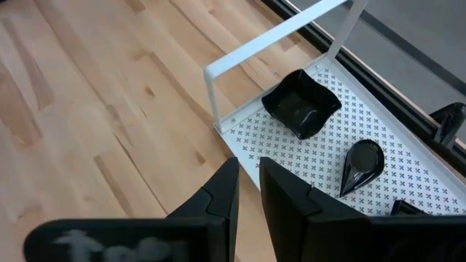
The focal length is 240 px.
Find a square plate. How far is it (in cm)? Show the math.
Location: (302, 104)
Edge pixels: (279, 83), (324, 124)
Apparent span = √((324 - 279)² + (124 - 83)²) = 61 px
Real span ≈ 8.9 cm
Distance = focal length × real span / apparent span = 240 × 8.9 / 61 = 35.0 cm
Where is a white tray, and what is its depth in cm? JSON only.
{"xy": [408, 157], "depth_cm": 34.2}
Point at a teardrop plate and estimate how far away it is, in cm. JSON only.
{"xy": [362, 164], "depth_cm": 32.6}
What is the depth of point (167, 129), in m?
0.369
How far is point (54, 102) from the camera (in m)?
0.390
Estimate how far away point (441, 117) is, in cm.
34.7
